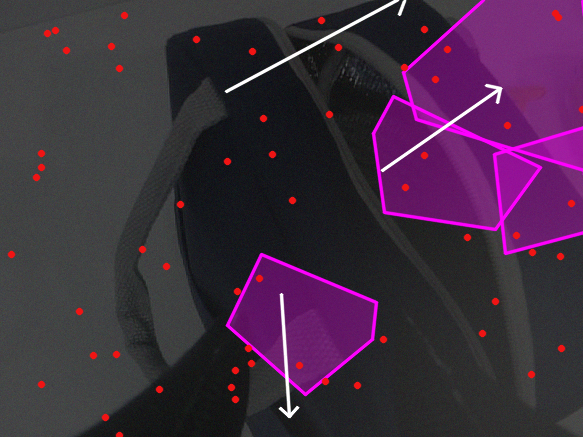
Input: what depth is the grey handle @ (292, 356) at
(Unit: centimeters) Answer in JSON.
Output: {"estimate_cm": 15.6}
